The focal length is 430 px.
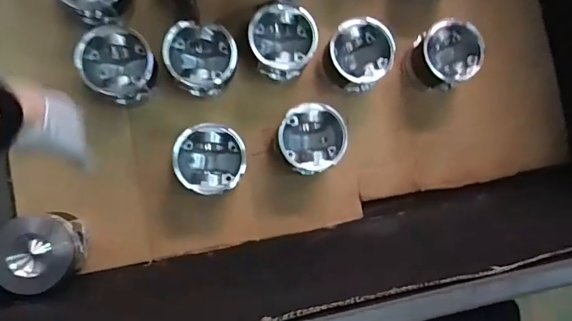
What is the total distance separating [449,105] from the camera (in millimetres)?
821

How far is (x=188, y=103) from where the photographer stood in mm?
777

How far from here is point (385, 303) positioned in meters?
0.317

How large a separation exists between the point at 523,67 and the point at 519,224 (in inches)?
12.63

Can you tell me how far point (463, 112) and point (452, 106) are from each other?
2.2cm

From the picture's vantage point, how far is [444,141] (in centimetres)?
81.8

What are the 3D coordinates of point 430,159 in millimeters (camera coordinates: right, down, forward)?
(276, -2, 816)

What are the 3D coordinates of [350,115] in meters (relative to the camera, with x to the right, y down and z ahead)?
(0.122, -0.085, 0.806)

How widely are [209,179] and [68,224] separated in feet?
0.767

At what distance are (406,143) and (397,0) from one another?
0.943ft

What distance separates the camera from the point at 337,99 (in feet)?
2.634

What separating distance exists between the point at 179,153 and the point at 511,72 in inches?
25.44

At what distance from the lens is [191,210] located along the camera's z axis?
770 mm

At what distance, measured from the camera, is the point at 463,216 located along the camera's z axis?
2.576 ft

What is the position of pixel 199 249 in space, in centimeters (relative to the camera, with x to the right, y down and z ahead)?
(-15.3, 15.8, 76.2)

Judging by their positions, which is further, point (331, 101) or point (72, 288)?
point (331, 101)

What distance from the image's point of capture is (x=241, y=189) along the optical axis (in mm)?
770

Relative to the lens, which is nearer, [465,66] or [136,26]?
[465,66]

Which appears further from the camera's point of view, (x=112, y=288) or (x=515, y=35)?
(x=515, y=35)

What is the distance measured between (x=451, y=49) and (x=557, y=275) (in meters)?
0.545

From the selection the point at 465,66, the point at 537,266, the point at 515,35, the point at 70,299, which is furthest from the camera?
the point at 515,35

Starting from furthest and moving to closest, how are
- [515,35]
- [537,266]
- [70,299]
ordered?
1. [515,35]
2. [70,299]
3. [537,266]

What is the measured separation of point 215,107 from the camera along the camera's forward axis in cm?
79.1
